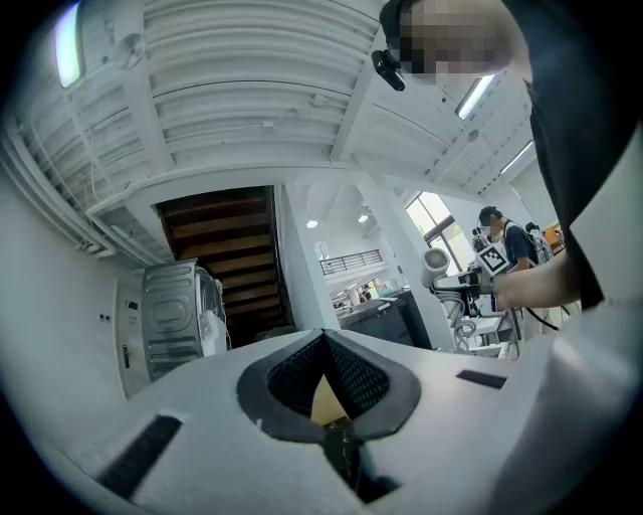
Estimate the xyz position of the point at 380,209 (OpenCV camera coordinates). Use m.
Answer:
(0.611, -0.455, 1.458)

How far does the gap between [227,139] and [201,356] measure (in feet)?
5.531

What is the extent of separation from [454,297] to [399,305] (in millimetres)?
1123

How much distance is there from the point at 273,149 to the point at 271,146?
39mm

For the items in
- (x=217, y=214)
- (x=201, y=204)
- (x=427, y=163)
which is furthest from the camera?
(x=427, y=163)

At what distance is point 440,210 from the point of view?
15.420ft

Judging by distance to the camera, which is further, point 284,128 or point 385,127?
point 385,127

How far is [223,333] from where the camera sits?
1010 millimetres

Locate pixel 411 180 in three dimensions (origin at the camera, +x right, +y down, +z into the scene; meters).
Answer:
(1.338, -1.085, 1.907)

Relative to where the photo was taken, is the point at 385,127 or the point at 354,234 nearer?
the point at 385,127

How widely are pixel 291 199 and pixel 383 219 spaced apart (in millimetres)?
921

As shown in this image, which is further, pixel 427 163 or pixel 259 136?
pixel 427 163

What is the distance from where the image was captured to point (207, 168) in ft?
3.233

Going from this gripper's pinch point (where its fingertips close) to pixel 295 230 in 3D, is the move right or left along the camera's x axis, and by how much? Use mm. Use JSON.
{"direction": "left", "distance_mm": 217}

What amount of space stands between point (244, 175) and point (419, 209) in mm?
6277

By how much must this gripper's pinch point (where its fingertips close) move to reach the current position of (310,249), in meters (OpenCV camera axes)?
(-0.082, -0.086, 1.054)

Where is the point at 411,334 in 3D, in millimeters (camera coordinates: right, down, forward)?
(816, 723, 1149)

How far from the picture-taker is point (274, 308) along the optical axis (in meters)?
2.566

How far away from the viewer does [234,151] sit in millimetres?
1135

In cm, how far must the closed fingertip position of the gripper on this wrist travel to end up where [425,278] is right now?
36.2

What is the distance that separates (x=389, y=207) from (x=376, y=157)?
37.57 inches

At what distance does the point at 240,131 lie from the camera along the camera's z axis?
1006 mm

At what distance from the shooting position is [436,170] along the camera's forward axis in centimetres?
210.5

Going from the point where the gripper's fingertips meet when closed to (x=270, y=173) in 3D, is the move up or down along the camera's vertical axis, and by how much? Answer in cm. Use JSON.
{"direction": "up", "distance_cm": 80.2}

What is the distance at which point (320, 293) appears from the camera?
103.0 centimetres

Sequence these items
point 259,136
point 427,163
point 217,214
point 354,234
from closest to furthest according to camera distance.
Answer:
point 259,136, point 217,214, point 427,163, point 354,234

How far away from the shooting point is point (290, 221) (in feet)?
4.609
